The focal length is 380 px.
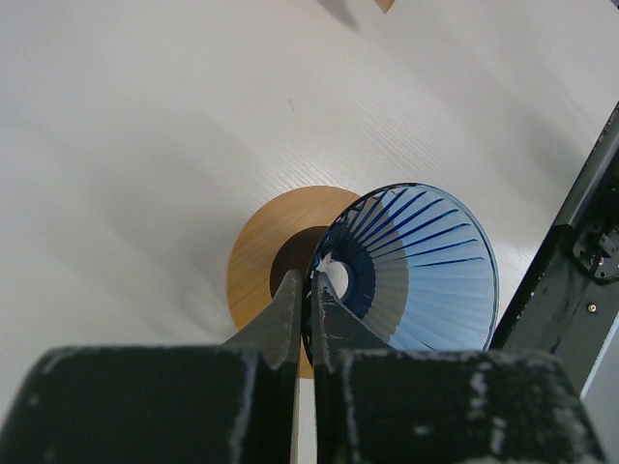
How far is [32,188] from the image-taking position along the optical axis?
0.281 m

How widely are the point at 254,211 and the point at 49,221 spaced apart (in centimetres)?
15.6

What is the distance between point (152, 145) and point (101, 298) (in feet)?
0.419

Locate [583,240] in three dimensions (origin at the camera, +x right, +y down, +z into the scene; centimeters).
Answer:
(31.3, 0.6, 43.2)

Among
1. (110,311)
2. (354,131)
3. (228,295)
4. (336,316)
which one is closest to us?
(336,316)

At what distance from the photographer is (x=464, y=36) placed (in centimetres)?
41.2

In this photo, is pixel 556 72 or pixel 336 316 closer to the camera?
pixel 336 316

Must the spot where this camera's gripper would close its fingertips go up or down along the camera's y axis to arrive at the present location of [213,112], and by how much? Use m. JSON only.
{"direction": "up", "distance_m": 0.123}

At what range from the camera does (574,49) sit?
46.1 centimetres

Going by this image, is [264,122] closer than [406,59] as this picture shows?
Yes

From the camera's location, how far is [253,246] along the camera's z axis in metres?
0.229

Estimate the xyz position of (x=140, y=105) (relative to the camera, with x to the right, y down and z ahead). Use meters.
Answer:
(-0.141, -0.106, 0.307)

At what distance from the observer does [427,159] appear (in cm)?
38.6

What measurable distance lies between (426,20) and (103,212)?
1.206ft

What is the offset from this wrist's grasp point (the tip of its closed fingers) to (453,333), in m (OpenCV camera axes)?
(0.067, 0.028, 0.025)

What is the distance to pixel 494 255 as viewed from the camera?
0.404m

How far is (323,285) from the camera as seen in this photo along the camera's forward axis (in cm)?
12.5

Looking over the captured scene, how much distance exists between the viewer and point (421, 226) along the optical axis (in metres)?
0.176

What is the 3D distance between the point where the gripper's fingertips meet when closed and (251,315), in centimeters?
8.9

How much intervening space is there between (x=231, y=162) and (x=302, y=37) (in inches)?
5.54

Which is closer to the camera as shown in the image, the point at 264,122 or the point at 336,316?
the point at 336,316

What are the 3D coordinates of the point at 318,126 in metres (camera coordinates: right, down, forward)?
(0.006, -0.102, 0.353)

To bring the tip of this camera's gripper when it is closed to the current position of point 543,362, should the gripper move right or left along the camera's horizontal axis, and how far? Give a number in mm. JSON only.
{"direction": "right", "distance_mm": 23}

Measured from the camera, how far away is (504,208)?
41.3 centimetres

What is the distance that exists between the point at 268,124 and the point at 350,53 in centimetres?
11.3

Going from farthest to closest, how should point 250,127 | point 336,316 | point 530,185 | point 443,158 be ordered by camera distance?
point 530,185, point 443,158, point 250,127, point 336,316

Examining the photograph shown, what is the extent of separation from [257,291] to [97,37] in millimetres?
250
